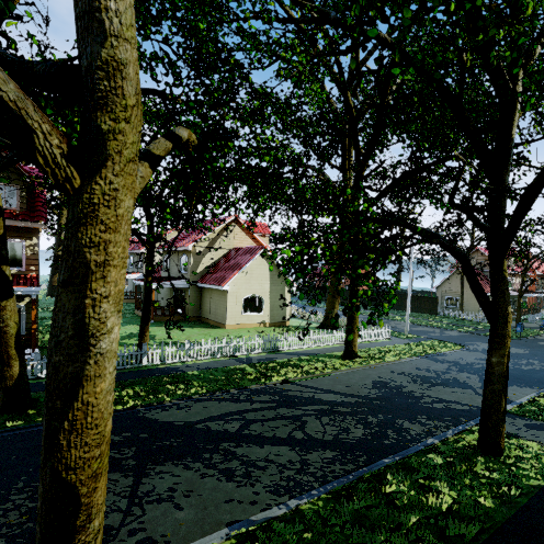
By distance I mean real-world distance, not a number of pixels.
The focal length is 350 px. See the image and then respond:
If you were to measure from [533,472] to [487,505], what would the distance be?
8.02 feet

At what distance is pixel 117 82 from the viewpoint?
10.3ft

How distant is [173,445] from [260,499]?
3.30 meters

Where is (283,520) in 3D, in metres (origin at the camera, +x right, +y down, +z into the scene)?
(0.24, 4.94, 6.66)

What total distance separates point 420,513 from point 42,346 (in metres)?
20.0

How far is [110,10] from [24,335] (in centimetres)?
1830

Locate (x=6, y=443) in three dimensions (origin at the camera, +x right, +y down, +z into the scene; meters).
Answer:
(-6.96, 4.57, 9.62)

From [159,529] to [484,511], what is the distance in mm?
6457

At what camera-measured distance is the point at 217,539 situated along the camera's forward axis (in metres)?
6.14

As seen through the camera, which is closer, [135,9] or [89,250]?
[89,250]

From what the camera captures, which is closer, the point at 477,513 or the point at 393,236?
the point at 477,513

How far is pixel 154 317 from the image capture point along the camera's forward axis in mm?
29779

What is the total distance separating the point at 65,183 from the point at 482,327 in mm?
40069

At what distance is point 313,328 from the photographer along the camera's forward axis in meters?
29.2

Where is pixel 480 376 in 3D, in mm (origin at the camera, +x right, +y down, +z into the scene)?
(10860, 5462, 17030)

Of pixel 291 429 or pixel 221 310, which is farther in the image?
pixel 221 310

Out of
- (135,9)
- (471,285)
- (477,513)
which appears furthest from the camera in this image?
(135,9)

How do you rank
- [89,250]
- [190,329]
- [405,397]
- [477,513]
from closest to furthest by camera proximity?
1. [89,250]
2. [477,513]
3. [405,397]
4. [190,329]

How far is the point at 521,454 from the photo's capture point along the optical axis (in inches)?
353

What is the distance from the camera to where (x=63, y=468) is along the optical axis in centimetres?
295

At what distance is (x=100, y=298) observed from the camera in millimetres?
3019

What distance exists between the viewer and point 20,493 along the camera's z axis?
752cm

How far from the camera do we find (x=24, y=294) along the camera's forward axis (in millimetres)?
17337
